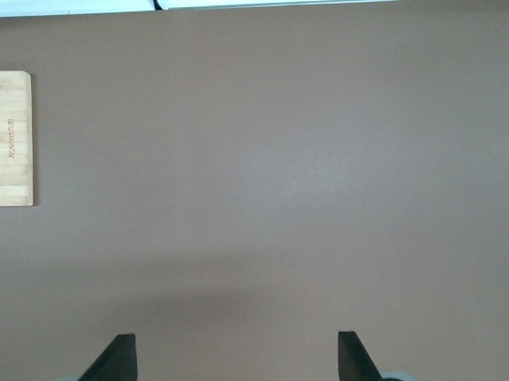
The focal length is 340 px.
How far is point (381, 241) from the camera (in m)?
0.62
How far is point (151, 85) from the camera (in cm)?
61.6
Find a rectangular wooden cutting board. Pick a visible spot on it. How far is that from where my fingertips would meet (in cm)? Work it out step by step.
Where the fingertips would meet: at (237, 337), depth ≈ 16.4 cm
Rectangular wooden cutting board: at (3, 99), depth ≈ 59.6 cm
Ahead = object depth - fingertip depth = 59.6 - 16.4 = 43.2 cm
Right of the fingertips ≈ -44.1 cm
Down from the fingertips ≈ -26.1 cm
Total distance = √(ahead² + right² + down²) = √(43.2² + (-44.1)² + (-26.1)²) = 67.0 cm
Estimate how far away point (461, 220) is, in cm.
61.8
